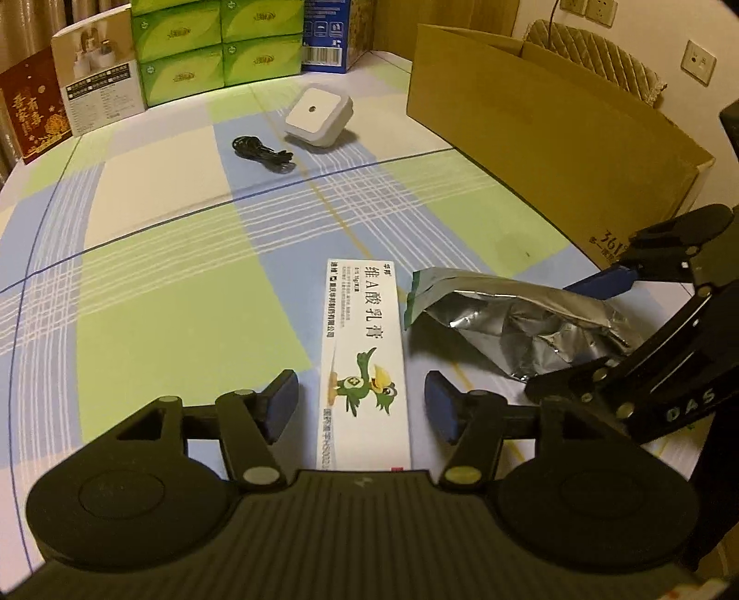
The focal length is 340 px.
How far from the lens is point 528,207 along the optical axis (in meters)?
0.298

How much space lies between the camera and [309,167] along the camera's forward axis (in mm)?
306

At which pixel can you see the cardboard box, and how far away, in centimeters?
(554,153), 24.5 centimeters

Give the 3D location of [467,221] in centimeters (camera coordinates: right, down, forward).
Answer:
(8.6, -6.0, 27.4)

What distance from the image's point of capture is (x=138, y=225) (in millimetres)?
243

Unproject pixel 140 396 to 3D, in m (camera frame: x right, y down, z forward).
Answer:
(-0.124, 0.058, 0.157)

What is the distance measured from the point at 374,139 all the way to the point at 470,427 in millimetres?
339

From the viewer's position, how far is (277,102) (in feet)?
1.339

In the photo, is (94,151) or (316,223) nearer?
(316,223)

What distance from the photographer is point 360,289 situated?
0.170 metres

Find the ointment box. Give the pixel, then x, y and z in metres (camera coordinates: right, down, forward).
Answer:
(363, 369), at (0.000, 0.032, 0.143)

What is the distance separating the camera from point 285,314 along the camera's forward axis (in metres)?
0.202

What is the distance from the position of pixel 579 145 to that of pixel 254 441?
29.2 centimetres

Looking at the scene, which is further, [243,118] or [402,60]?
[402,60]

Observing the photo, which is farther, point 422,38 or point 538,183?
point 422,38

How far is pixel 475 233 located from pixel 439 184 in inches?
2.79

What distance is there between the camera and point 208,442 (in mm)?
144

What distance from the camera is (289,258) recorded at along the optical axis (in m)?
0.232

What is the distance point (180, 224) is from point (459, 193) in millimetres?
244
